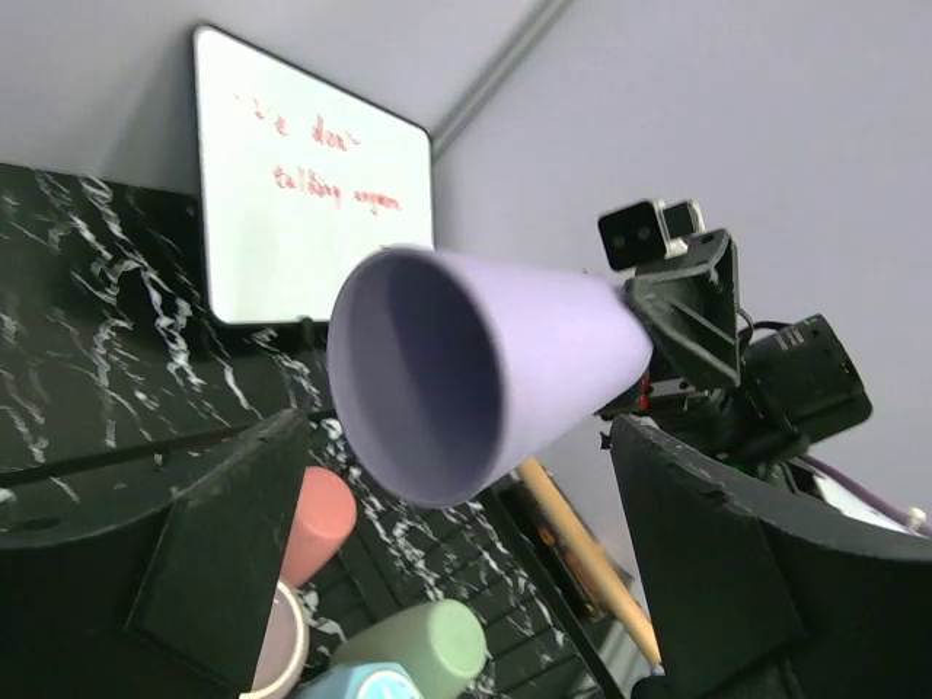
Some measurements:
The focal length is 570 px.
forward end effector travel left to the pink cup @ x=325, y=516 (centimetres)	8
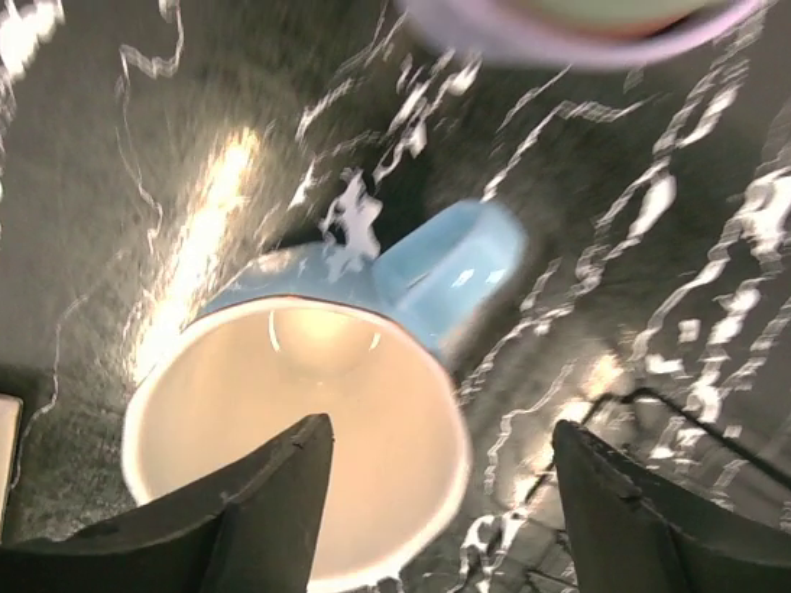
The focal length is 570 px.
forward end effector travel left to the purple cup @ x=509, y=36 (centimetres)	14
